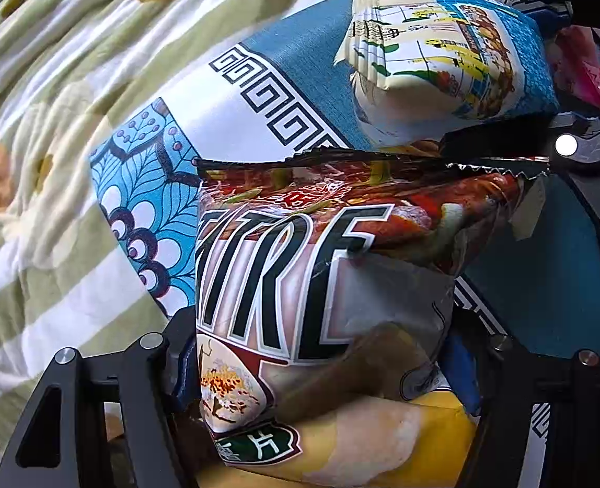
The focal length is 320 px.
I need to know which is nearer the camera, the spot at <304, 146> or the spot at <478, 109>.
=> the spot at <478, 109>
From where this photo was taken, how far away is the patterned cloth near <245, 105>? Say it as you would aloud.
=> sixteen centimetres
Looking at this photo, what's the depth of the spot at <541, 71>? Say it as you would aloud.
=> seven centimetres
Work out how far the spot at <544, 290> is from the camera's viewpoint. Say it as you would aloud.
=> fourteen centimetres
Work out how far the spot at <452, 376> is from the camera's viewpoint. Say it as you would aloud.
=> eight centimetres
